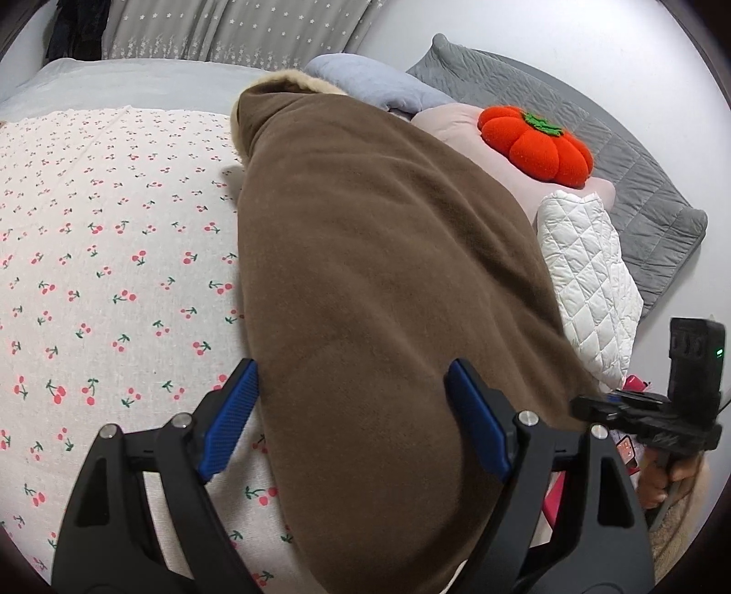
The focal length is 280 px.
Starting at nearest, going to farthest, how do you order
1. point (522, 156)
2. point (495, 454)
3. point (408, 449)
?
point (495, 454)
point (408, 449)
point (522, 156)

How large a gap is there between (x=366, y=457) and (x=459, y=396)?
4.0 centimetres

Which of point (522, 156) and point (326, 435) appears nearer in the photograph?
point (326, 435)

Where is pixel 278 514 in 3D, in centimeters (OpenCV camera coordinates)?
(-4.0, 11.1, 10.4)

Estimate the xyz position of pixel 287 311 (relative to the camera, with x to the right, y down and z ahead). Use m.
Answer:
(-0.028, 0.008, 0.112)

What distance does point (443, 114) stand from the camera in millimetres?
723

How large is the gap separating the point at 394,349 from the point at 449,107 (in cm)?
94.1

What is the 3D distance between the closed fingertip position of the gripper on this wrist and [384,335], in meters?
0.034

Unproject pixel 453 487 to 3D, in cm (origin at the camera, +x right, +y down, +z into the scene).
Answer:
(3.4, 7.0, 7.9)

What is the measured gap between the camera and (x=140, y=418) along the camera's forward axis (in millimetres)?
105

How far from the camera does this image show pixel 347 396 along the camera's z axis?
0.312 feet

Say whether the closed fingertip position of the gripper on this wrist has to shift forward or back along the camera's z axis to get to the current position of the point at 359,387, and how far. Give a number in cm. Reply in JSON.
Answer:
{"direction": "back", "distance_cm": 3.4}

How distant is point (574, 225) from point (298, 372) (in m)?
0.595

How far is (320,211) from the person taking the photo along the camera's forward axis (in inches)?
4.98

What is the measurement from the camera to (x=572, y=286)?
1.367ft

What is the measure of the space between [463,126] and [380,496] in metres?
0.877

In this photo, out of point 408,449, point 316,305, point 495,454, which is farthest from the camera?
point 316,305

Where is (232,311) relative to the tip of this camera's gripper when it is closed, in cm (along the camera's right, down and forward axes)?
(-8.4, -2.2, 4.7)

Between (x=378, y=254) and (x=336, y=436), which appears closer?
(x=336, y=436)

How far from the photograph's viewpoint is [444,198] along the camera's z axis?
0.146 metres

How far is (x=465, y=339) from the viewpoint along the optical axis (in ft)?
0.374

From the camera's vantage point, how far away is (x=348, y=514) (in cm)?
7.8

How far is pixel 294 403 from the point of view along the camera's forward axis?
3.91 inches

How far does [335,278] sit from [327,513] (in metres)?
0.093

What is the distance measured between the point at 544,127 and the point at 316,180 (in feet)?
2.785

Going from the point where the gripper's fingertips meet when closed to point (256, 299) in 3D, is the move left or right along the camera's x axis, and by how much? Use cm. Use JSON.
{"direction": "left", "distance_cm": 4.5}

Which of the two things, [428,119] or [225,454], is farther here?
[428,119]
